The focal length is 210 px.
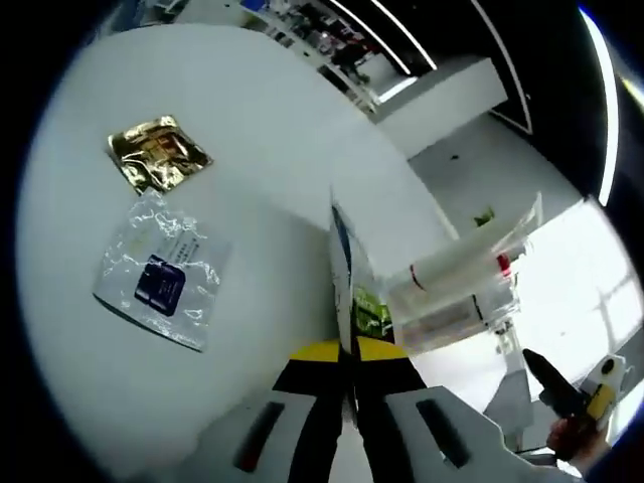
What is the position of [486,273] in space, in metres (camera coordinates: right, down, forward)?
(0.156, 0.027, 0.191)

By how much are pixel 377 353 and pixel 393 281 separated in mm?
140

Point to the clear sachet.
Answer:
(162, 281)

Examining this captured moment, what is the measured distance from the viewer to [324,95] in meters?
0.499

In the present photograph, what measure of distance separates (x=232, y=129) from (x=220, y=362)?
0.183 meters

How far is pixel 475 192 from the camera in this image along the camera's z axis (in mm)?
2333

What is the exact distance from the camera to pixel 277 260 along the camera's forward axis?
133 mm

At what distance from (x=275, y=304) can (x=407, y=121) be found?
2.784m

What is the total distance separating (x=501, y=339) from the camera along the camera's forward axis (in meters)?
1.198

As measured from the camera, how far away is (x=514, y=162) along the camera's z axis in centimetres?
199.0

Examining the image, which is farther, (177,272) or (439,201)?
(439,201)

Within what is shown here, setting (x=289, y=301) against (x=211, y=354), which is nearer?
(x=211, y=354)

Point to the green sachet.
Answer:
(348, 292)

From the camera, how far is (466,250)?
0.174m

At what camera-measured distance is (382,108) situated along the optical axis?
2.366 m

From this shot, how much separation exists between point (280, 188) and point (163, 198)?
0.098 metres

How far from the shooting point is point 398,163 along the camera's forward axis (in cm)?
77.8

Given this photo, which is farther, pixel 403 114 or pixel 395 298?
pixel 403 114

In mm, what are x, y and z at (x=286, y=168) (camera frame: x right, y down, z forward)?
(-54, -76, 188)
